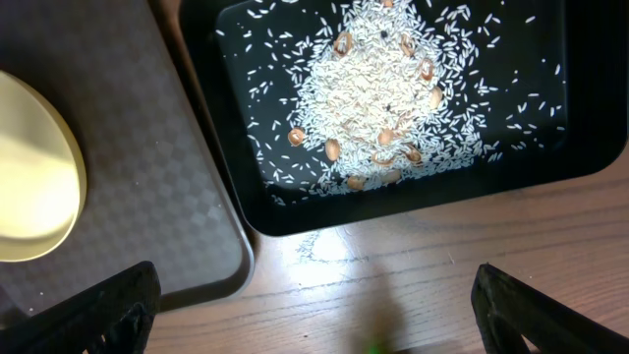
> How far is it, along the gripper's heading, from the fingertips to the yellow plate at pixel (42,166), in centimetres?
19.5 cm more.
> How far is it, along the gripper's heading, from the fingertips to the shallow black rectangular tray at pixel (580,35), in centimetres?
16.9 cm more.
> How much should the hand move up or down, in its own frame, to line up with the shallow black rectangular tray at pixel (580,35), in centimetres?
Move the gripper 6.8 cm up.
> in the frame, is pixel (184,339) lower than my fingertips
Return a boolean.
True.
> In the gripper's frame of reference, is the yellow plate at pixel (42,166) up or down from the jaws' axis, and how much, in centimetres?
The gripper should go 4.3 cm down.
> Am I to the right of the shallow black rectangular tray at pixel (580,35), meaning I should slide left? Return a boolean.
False
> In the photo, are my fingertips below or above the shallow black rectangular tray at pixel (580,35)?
The fingertips appear below the shallow black rectangular tray at pixel (580,35) in the photo.
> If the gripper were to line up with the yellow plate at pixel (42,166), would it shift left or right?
Left.
